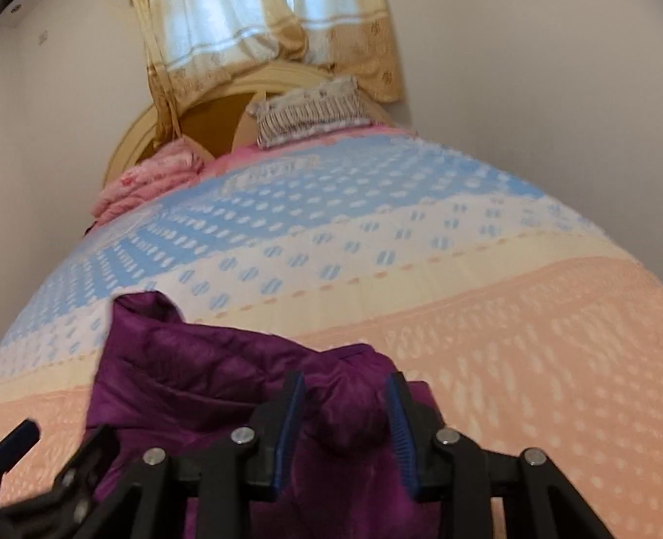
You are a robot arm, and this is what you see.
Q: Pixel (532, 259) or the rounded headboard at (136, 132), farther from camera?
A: The rounded headboard at (136, 132).
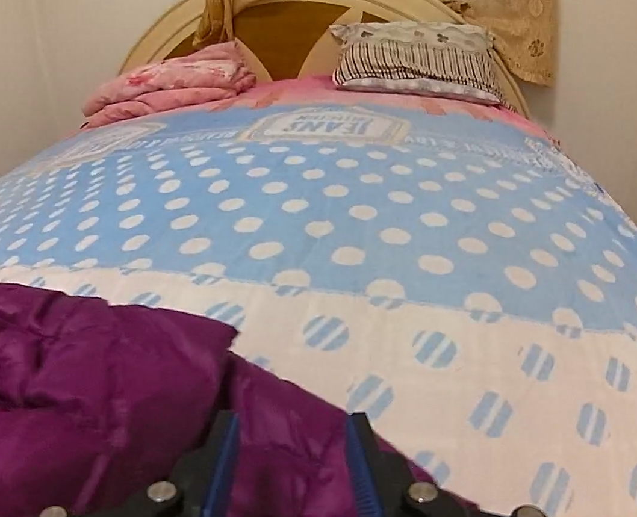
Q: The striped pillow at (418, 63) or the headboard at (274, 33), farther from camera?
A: The headboard.
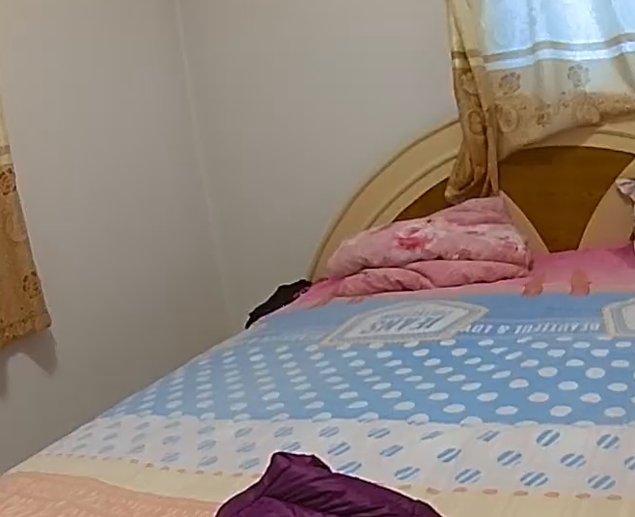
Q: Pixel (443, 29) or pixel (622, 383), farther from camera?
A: Pixel (443, 29).
